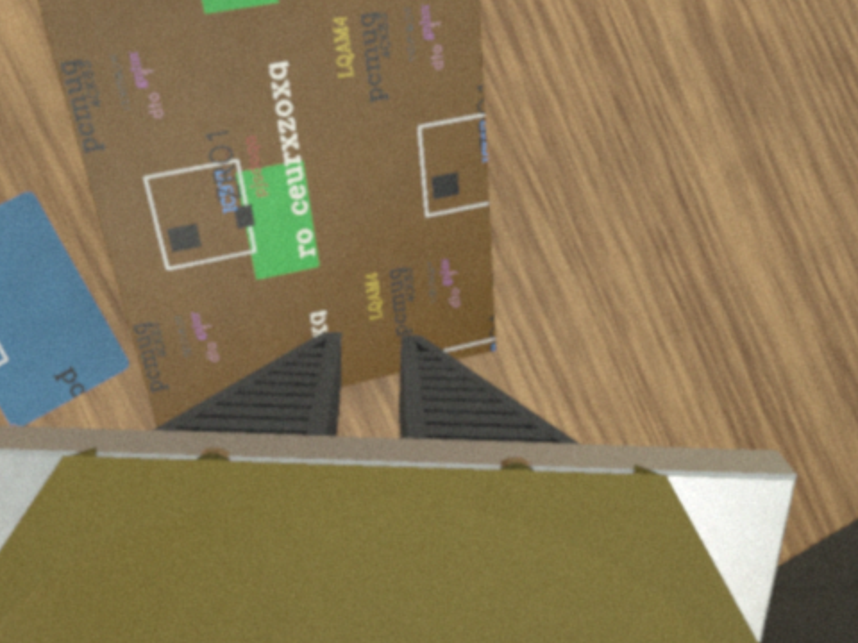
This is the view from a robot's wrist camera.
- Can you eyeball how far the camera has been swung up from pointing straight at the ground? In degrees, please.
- 14 degrees
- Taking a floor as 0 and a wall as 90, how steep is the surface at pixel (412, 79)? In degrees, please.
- 28 degrees
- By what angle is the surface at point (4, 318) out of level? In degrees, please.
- 0 degrees
